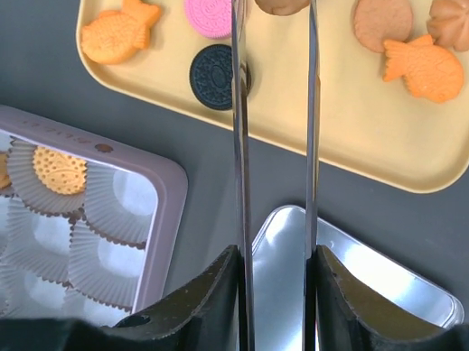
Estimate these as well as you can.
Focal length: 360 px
Input: A gripper sweeps horizontally across the image from the right edge to the left edge. Which does it pass first, the black cookie near (211, 66) or the orange cookie near (382, 15)?
Output: the orange cookie
Input: If a right-to-left scan line sweeps across the photo, does it pass the gripper before or after the black cookie near (211, 66)?
Output: before
